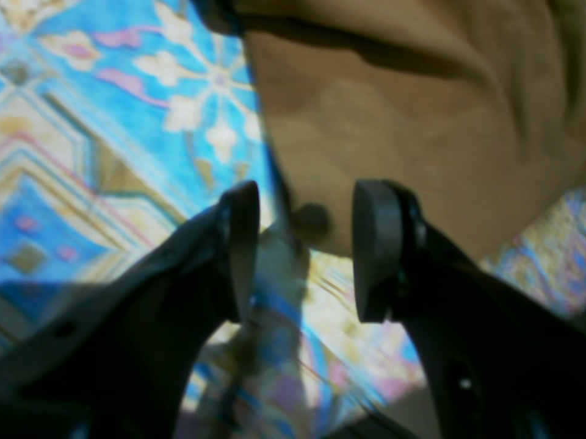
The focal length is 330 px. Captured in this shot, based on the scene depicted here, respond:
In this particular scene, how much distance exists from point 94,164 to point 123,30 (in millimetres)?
49

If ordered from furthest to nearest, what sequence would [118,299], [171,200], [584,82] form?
[584,82]
[171,200]
[118,299]

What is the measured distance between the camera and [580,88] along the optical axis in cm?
29.8

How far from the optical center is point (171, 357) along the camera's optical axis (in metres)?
0.078

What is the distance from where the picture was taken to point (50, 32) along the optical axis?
110 millimetres

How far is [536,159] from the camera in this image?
0.872 ft

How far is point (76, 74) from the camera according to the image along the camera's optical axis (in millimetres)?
113

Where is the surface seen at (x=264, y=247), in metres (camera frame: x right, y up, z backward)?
(-0.012, -0.012, -0.143)

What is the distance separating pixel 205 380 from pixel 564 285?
13.98 inches

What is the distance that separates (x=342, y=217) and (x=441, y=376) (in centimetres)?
8.8

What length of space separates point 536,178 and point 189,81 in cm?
28.1

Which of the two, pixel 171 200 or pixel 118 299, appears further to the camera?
pixel 171 200

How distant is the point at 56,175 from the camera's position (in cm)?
10.8

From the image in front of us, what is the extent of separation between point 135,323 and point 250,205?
52mm

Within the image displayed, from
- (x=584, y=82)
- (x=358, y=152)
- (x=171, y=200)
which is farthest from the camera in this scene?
(x=584, y=82)

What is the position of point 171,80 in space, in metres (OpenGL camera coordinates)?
(-0.045, 0.052, -0.128)

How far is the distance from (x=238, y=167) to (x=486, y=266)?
20.3 cm

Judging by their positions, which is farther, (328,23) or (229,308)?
(328,23)

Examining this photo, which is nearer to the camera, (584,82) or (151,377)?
(151,377)

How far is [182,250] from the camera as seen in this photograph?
8.2 cm

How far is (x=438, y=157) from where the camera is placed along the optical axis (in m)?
0.206

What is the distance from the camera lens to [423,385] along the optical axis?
0.186 metres

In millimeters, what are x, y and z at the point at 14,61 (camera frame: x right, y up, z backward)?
(-83, 47, -105)
